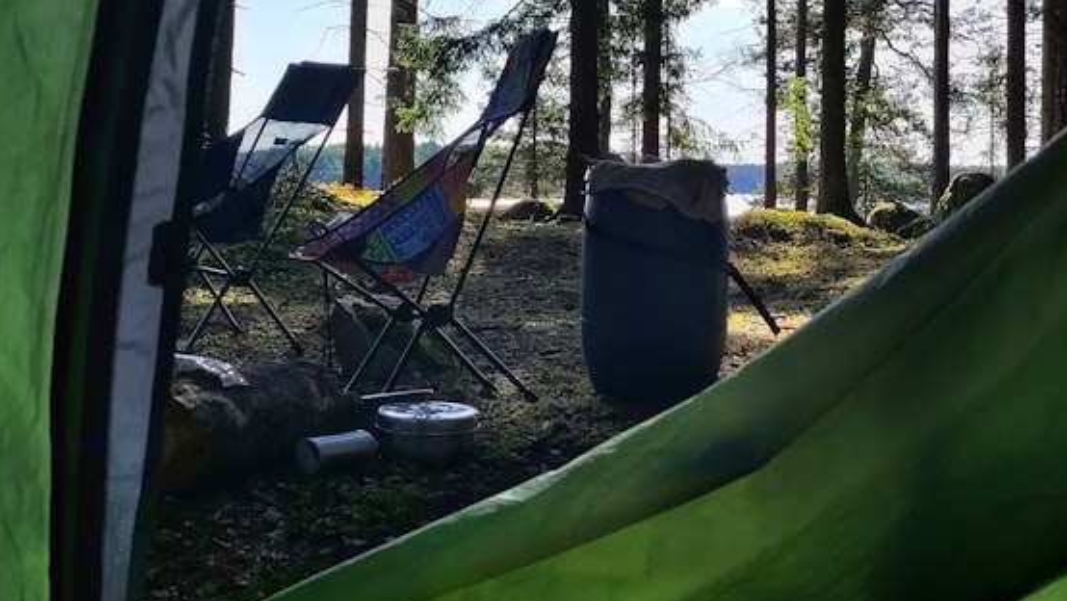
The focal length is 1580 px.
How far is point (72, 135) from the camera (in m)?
1.85
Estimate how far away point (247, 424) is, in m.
3.15
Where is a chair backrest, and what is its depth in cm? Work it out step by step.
Position in the image: (436, 182)
Edge pixels: (363, 262), (555, 33)
Size in the image = √((555 − 363)² + (262 − 33)²) = 299 px
Physical size ≈ 73.0 cm
Distance = focal length × physical size ÷ size in the image = 1580 × 73.0 ÷ 299 = 385.8 cm
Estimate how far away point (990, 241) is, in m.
1.89
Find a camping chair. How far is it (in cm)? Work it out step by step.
Position in the image: (432, 230)
Edge pixels: (351, 388), (540, 29)
Size in the image = √((540 − 351)² + (388 − 29)²) = 406 px
Physical size ≈ 98.6 cm
Distance = focal length × physical size ÷ size in the image = 1580 × 98.6 ÷ 406 = 383.7 cm
